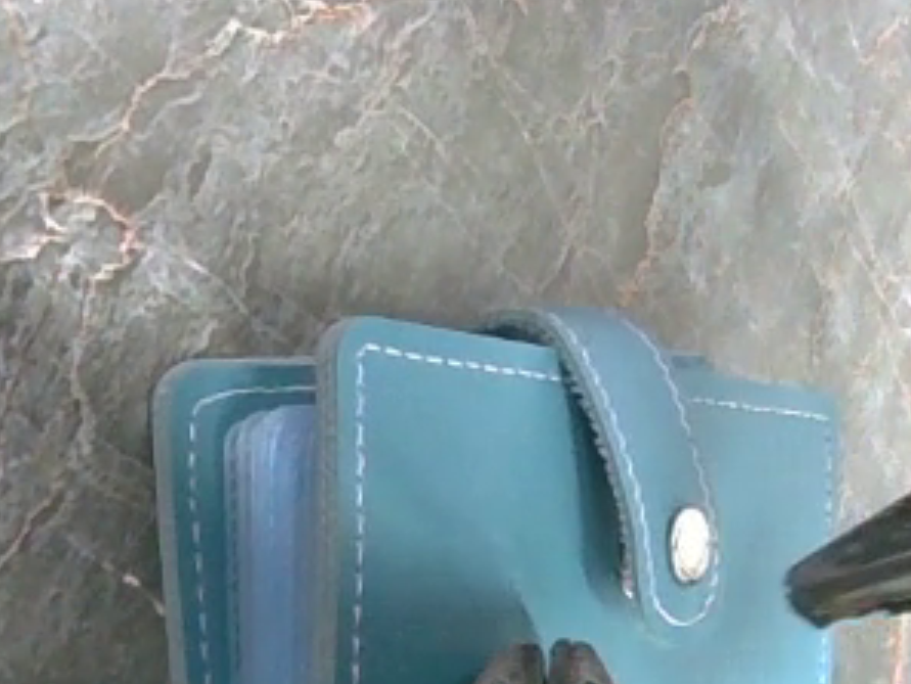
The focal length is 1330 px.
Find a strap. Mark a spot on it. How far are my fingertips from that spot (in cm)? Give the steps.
Where the fingertips would meet: pixel (537, 673), depth ≈ 14.9 cm
Strap: pixel (611, 357), depth ≈ 16.0 cm
Ahead = object depth - fingertip depth = 16.0 - 14.9 = 1.1 cm
Right of the fingertips ≈ 0.9 cm
Down from the fingertips ≈ -3.7 cm
Total distance = √(ahead² + right² + down²) = √(1.1² + 0.9² + (-3.7)²) = 4.0 cm
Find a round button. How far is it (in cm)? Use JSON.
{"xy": [691, 532], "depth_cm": 16.5}
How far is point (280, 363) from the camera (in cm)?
14.1
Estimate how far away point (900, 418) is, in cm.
28.6
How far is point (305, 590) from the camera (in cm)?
13.2
